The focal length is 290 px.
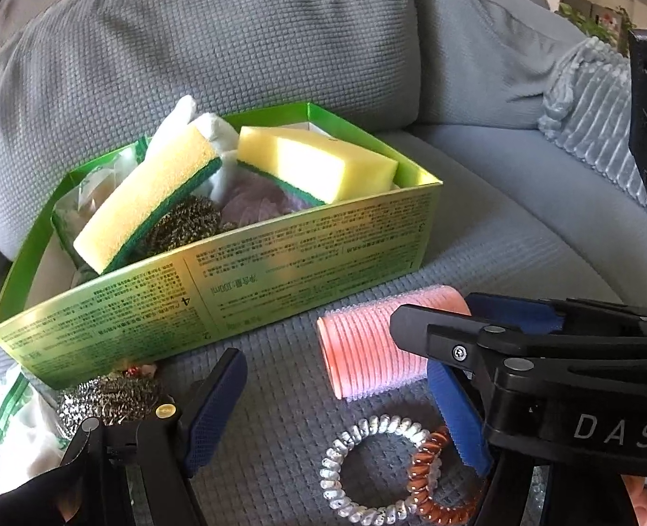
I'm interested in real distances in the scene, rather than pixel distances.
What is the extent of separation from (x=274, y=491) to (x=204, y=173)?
159mm

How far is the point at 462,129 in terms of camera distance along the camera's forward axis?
0.42m

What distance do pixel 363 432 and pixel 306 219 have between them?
0.10m

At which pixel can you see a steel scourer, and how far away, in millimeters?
(182, 227), 151 millimeters

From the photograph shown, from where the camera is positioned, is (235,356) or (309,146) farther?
(309,146)

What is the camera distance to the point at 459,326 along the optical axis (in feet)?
0.27

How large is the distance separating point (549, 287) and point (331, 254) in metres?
0.18

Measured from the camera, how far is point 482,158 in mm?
364

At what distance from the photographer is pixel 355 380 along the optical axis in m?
0.11

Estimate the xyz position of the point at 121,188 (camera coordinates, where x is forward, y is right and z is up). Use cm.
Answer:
(11.6, -10.2, 3.8)

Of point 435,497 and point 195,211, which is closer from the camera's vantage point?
point 435,497

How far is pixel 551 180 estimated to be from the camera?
1.069 ft

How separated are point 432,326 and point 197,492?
133mm

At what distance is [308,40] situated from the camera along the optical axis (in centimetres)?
23.6

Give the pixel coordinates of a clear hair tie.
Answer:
(363, 472)

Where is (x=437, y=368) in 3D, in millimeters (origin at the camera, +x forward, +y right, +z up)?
(91, 40, -37)

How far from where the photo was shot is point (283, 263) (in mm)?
135

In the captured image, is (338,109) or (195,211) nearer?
(195,211)

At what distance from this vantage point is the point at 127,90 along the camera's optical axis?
0.19 meters

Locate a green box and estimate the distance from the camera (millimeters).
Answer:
[227,293], 132 millimeters
